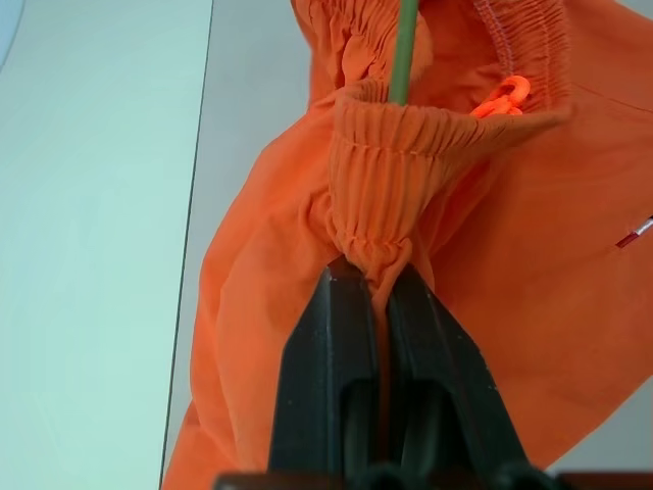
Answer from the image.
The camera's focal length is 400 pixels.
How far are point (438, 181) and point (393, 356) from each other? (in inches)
1.3 in
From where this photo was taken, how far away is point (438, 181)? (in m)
0.073 m
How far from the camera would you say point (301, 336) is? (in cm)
6.8 cm
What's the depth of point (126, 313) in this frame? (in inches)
14.5 in
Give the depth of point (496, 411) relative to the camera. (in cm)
6.0 cm
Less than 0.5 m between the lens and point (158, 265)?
yes
